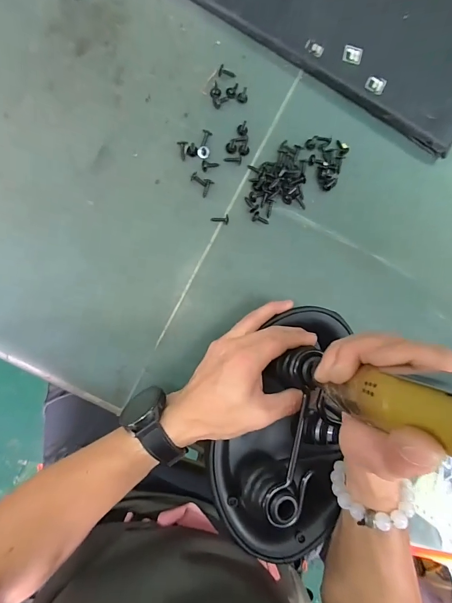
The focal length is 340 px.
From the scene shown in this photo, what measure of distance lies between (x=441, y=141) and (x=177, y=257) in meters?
0.368

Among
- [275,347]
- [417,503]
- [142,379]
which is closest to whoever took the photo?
[275,347]

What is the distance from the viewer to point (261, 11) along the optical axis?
40.5 cm

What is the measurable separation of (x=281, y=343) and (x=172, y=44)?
37.7 cm

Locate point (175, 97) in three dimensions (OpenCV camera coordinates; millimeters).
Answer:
(-60, -241, 400)

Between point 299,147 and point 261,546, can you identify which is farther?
point 299,147

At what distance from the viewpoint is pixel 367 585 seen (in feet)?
0.921

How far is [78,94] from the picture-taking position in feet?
1.275

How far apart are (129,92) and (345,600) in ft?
1.833

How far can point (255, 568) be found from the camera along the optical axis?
0.386 metres

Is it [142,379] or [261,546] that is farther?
[142,379]

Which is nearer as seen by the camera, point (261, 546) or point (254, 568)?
point (261, 546)

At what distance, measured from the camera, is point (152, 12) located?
40.2cm

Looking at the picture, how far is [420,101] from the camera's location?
42.3 centimetres

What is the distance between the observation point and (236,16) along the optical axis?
1.328 feet

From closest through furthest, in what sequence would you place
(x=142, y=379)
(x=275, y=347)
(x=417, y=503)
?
(x=275, y=347), (x=142, y=379), (x=417, y=503)

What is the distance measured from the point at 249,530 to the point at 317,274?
29.2 centimetres

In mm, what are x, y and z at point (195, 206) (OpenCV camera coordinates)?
(-36, -113, 402)

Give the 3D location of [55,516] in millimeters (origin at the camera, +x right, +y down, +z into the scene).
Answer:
(-137, 173, 273)

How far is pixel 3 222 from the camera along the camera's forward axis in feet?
1.231

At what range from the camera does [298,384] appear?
31.0 cm

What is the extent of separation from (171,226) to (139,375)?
176 mm

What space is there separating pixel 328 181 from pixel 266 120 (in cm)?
10.8
